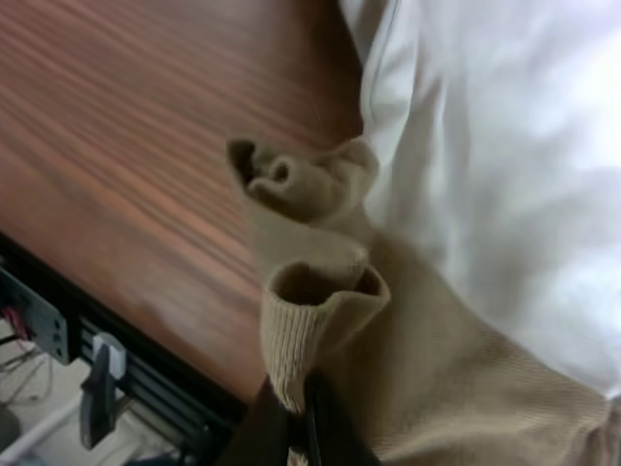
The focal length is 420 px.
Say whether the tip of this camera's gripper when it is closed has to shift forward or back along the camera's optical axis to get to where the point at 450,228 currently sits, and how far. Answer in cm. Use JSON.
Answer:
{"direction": "forward", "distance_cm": 8.0}

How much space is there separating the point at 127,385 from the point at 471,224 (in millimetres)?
300

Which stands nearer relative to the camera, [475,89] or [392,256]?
[475,89]

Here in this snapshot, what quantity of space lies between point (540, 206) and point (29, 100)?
11.65 inches

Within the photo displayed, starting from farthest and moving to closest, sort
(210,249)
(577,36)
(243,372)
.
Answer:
1. (243,372)
2. (210,249)
3. (577,36)

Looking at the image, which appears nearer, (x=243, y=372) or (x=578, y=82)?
(x=578, y=82)

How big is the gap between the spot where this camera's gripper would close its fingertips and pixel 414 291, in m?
0.10

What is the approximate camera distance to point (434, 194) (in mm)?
171

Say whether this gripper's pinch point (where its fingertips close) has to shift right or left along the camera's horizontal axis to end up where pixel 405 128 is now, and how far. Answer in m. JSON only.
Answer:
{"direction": "right", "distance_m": 0.038}

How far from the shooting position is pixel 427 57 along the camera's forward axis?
15.0 centimetres

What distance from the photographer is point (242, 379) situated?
29.0cm

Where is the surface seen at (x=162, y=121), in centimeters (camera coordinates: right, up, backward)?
(-7.9, 6.0, -22.2)

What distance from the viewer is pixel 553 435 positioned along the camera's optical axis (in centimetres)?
18.6

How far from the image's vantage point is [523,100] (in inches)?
5.64

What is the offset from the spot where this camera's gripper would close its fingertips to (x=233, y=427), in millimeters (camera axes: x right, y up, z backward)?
(-53, -103, -201)

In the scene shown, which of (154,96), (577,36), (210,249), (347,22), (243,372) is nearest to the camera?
(577,36)

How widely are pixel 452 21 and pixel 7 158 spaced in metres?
0.32

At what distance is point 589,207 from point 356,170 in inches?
3.37

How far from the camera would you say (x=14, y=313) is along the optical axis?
1.124 feet

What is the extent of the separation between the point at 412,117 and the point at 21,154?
27.8 cm

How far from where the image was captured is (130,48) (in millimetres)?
211

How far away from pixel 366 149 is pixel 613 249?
0.10 metres

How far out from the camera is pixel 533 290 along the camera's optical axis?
0.564 ft

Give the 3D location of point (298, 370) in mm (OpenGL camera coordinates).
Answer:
(-2, -28, -84)

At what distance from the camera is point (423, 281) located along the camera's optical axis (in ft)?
0.61

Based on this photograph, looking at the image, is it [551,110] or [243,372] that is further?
[243,372]

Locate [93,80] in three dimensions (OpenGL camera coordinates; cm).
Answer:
(-12.1, 8.5, -23.1)
